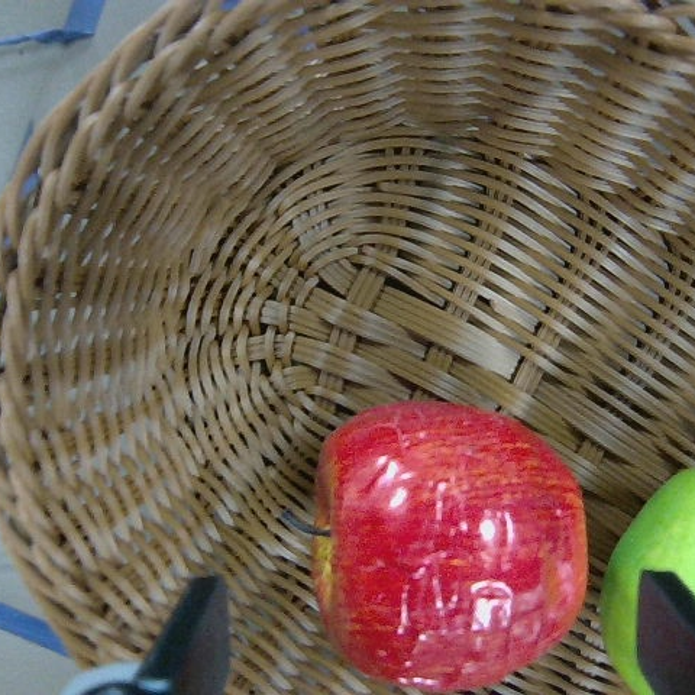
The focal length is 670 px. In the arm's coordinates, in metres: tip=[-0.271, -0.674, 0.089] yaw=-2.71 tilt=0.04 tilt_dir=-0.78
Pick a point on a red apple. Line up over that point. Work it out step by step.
Red apple: pixel (449, 568)
Spot straight below the gripper: (430, 590)
Offset right in the image: about 0.005 m
Offset up in the image: about 0.006 m
Image right, in the arm's axes = (cos(yaw), sin(yaw)) = (cos(-2.71), sin(-2.71)) = (-0.908, -0.418)
Image up, in the arm's axes = (-sin(yaw), cos(yaw)) = (0.418, -0.908)
Move = offset right * image right + offset up * image up = 0.005 * (-0.908, -0.418) + 0.006 * (0.418, -0.908) = (-0.002, -0.008) m
Target = tip + move = (-0.271, -0.674) + (-0.002, -0.008) = (-0.273, -0.682) m
Distance to move = sqrt((-0.002)^2 + (-0.008)^2) = 0.008 m
Lined up before moving (within 0.02 m)? 0.008 < 0.02, so yes
